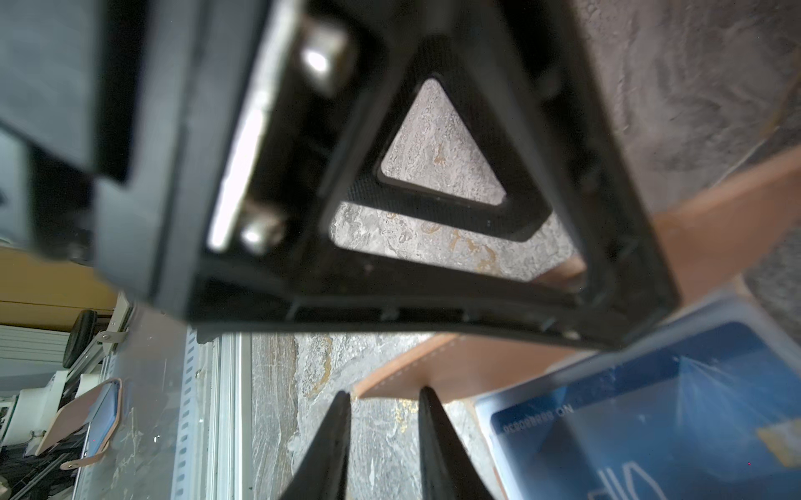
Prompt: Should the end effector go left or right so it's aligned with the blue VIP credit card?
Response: right

